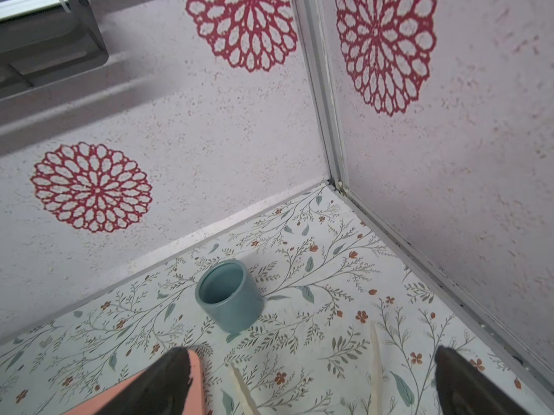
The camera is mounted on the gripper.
The estimated depth of the round blue-grey ceramic cup from the camera is 39.4 cm.
The maximum extent of the round blue-grey ceramic cup is roughly 10.0 cm.
